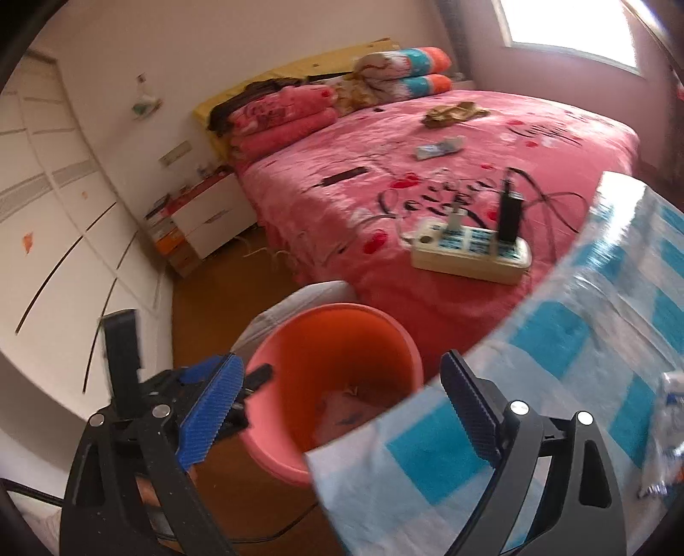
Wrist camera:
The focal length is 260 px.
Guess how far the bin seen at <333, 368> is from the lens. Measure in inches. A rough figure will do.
Around 16 inches.
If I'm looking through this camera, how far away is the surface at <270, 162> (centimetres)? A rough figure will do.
I'd estimate 121 centimetres.
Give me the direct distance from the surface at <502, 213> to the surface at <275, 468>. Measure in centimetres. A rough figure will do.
The distance is about 41 centimetres.
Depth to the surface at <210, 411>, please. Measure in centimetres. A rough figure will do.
8 centimetres.
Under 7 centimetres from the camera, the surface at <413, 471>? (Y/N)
N
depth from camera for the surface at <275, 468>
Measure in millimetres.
210 millimetres, roughly.
